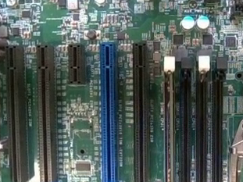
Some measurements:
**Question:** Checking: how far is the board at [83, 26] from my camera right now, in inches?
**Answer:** 8.1 in.

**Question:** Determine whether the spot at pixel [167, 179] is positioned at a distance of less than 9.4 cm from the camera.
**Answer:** no

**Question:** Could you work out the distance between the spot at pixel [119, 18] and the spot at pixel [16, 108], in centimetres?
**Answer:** Around 8.8 cm.

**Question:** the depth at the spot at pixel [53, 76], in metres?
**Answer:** Estimated at 0.206 m.

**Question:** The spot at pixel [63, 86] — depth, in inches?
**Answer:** It's 8.2 in away.

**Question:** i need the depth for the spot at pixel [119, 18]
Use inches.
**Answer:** Close to 8.0 in.

